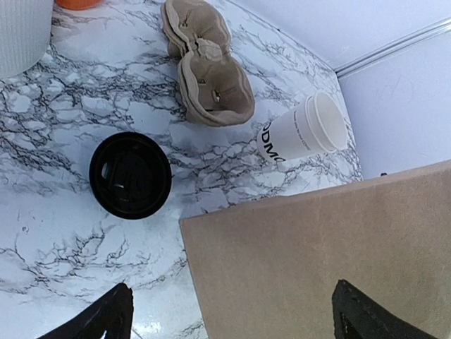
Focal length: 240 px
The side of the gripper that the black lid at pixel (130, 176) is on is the left.
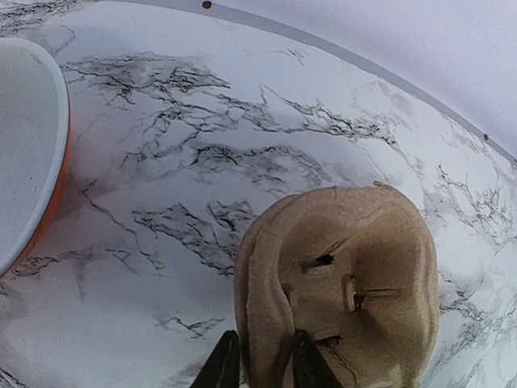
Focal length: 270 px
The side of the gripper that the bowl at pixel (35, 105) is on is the left.
